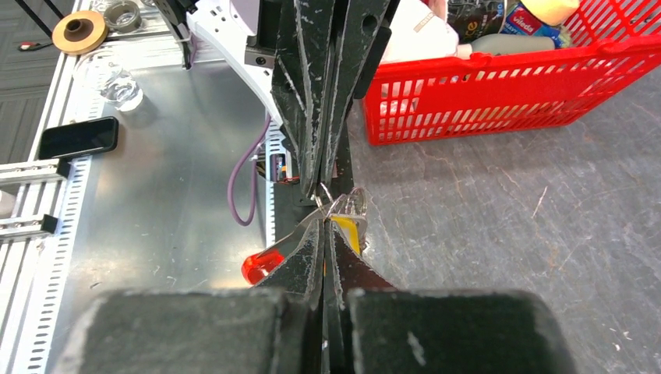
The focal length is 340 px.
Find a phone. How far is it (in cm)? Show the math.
Pixel: (86, 138)
Endpoints: (39, 147), (118, 132)
Size in the image = sqrt((118 - 39)^2 + (147 - 132)^2) = 80 px
True size ≈ 15.5 cm
Depth = focal length * true size / size in the image = 340 * 15.5 / 80 = 65.9 cm
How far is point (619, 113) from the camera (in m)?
0.630
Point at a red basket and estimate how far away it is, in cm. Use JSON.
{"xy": [441, 97], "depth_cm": 47.7}
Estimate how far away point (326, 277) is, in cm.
8.9
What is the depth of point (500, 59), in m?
0.397
